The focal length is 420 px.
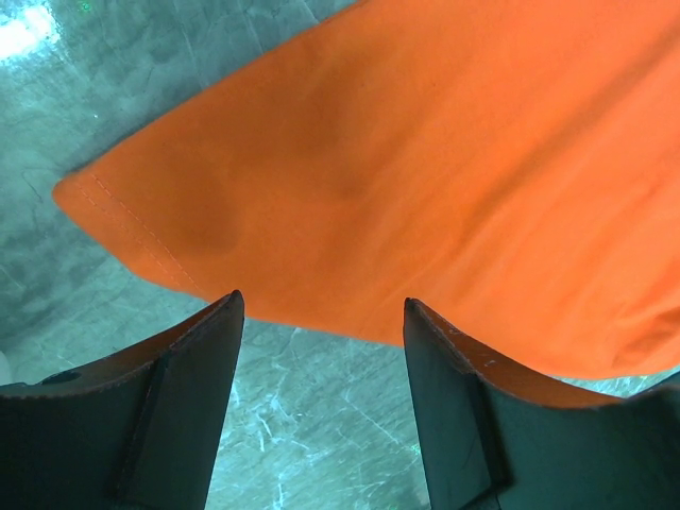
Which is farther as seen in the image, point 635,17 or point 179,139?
point 635,17

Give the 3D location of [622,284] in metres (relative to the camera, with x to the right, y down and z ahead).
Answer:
(0.210, 0.020, 0.305)

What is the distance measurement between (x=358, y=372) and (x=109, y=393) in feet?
0.685

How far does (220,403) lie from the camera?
0.123 m

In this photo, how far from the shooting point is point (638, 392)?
44.1 centimetres

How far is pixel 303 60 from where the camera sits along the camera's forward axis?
14.8 cm

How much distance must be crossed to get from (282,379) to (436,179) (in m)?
0.141

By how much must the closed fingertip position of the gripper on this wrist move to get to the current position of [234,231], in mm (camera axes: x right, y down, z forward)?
(-38, -29, 28)

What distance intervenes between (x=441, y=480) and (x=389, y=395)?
19.8 cm

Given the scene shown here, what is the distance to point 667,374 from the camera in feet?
1.429

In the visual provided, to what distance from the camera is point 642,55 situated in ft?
0.641

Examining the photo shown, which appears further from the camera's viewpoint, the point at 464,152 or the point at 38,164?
the point at 464,152

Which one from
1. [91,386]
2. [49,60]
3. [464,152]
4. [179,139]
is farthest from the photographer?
[464,152]

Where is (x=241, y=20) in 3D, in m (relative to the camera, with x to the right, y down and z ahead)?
(-0.032, -0.078, 0.135)

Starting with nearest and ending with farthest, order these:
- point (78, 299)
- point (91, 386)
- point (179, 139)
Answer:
point (91, 386)
point (179, 139)
point (78, 299)

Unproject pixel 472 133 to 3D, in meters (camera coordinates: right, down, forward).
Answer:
(0.061, -0.057, 0.188)

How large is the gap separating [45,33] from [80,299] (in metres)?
0.100

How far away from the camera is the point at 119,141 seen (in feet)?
0.471

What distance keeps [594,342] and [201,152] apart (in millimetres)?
342

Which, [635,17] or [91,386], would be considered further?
[635,17]

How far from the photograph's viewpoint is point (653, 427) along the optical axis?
36 mm

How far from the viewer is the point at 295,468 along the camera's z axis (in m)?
0.301

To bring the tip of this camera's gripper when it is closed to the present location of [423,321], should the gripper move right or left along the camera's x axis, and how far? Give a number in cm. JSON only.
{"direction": "right", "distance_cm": 3.0}

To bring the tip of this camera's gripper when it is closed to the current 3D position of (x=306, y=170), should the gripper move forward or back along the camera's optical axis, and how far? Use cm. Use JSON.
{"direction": "forward", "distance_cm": 2.3}

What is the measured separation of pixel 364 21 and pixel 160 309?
5.76 inches

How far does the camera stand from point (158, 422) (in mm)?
82

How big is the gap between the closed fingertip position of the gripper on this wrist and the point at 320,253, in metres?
0.053
